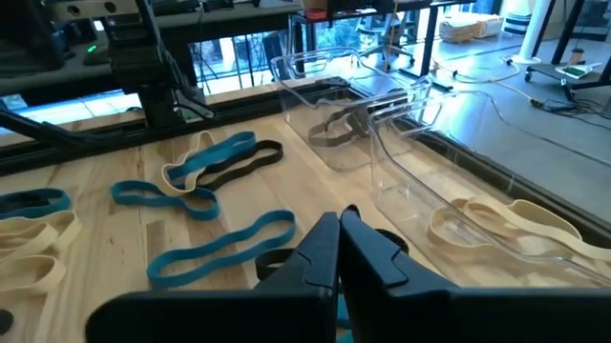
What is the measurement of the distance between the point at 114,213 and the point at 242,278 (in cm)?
20.5

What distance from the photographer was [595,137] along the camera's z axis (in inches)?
84.28

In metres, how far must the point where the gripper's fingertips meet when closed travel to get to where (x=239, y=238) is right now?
0.25

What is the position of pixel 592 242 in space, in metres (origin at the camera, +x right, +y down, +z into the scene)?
(0.275, 0.069, 0.300)

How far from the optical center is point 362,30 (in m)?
3.65

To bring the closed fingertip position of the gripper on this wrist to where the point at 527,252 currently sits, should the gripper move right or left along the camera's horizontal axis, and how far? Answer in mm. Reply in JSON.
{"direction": "right", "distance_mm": 197}

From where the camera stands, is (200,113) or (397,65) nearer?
(200,113)

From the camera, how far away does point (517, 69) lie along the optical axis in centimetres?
340.2

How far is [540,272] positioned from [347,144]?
0.974 ft

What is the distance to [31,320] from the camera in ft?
0.88

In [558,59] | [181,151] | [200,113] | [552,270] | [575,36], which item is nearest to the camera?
[552,270]

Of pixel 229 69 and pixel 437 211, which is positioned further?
pixel 229 69

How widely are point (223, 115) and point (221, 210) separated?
0.830ft

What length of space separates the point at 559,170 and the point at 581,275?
6.507ft

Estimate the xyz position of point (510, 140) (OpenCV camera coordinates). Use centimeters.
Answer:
(139.2, -22.0, 214.9)

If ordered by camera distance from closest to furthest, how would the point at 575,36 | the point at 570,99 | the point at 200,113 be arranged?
1. the point at 200,113
2. the point at 570,99
3. the point at 575,36

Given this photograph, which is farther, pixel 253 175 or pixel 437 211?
pixel 253 175

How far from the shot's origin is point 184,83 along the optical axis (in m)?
0.62

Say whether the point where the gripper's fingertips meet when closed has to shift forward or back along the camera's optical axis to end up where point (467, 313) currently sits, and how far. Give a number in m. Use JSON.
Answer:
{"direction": "back", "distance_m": 0.075}

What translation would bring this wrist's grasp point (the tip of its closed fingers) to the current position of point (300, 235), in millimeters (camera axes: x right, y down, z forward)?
(-22, 51, 229)

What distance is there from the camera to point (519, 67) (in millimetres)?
3425

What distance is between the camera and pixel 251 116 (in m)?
0.59

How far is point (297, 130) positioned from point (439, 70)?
3.51m

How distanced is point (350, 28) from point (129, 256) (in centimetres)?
383.4

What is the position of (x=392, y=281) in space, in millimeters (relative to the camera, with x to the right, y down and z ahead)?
(16, 21, 60)

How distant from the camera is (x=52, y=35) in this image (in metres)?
0.18

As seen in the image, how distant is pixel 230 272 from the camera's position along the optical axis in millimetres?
300
